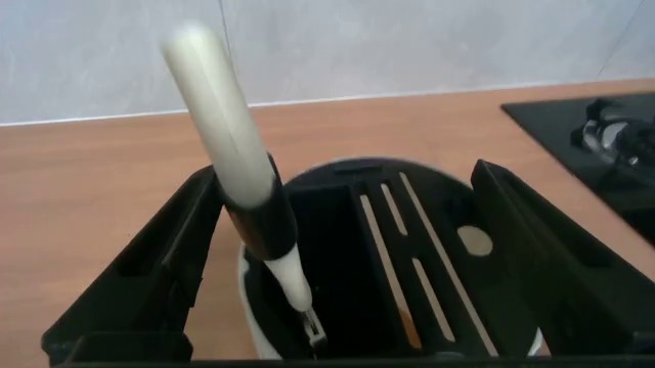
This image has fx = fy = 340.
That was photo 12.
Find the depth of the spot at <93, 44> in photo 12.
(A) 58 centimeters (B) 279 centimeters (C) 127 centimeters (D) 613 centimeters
A
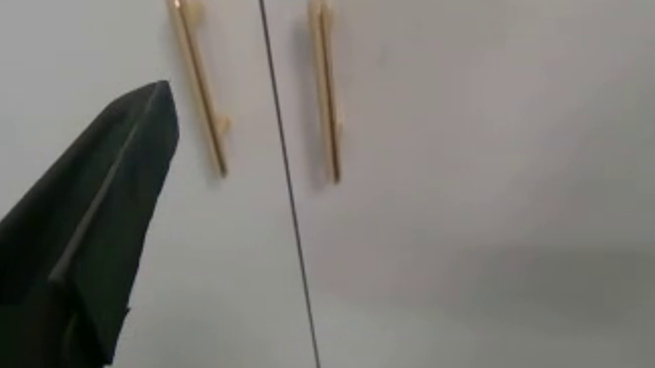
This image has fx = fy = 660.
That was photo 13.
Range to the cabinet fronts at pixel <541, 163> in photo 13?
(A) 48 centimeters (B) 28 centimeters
A
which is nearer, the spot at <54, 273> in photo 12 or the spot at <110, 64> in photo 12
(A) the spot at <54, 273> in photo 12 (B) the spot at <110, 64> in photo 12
A
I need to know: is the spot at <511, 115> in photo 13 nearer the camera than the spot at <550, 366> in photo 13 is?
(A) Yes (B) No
A
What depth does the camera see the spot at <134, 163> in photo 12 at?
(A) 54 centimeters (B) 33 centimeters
A
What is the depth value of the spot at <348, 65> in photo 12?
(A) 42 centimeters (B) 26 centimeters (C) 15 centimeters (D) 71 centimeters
D
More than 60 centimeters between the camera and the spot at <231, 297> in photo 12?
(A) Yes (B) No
B
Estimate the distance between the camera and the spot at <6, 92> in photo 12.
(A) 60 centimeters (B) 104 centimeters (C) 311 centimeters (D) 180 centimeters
A
